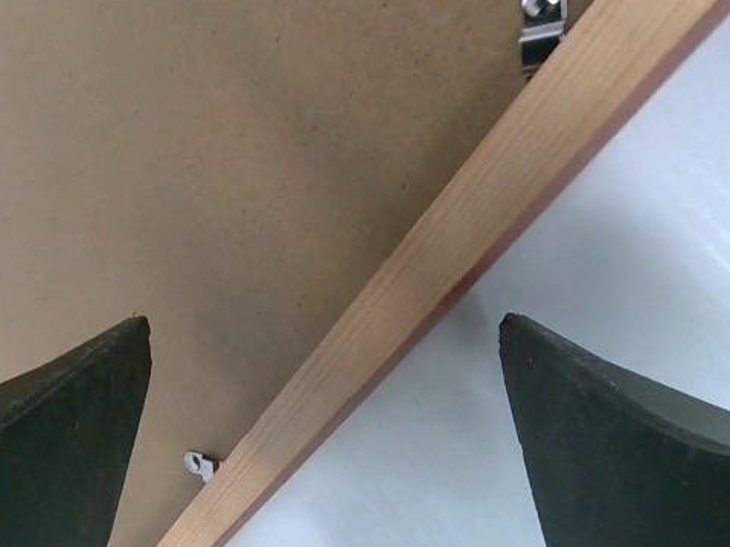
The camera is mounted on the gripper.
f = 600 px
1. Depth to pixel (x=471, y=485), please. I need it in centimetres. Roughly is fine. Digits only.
17
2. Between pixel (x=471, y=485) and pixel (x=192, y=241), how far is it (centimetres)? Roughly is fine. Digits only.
12
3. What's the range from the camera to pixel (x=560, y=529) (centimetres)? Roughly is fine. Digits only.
12
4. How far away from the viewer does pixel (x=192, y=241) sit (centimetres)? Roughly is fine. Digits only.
21
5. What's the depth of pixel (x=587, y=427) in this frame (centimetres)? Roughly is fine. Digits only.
11
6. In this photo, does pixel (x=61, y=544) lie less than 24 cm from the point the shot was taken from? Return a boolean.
true
